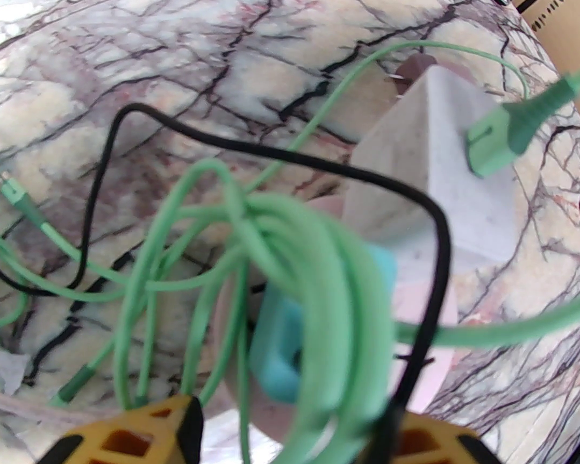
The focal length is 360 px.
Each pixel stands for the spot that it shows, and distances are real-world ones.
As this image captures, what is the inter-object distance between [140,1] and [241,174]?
122mm

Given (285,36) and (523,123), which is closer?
(523,123)

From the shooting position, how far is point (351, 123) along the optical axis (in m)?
0.175

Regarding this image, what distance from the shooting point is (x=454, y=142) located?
82 mm

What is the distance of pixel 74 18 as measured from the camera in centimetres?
14.4

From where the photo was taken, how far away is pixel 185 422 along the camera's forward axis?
2.91 inches

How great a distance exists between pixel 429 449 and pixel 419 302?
0.349 ft

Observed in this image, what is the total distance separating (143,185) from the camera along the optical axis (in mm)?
142

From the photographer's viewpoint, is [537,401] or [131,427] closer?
[131,427]

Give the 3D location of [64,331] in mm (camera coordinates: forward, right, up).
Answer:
(122, -93, -41)

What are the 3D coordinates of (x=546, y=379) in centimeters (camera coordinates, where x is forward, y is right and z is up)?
(19.0, 19.1, -10.7)

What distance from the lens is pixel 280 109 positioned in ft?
0.542

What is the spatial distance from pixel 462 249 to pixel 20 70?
0.688ft

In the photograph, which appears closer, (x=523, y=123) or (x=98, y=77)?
(x=523, y=123)

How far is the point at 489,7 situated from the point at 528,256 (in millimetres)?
244

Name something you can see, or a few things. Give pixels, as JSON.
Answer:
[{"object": "teal plug", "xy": [281, 346]}]

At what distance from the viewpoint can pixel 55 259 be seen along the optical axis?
126mm

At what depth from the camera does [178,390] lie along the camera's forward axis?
0.131 meters
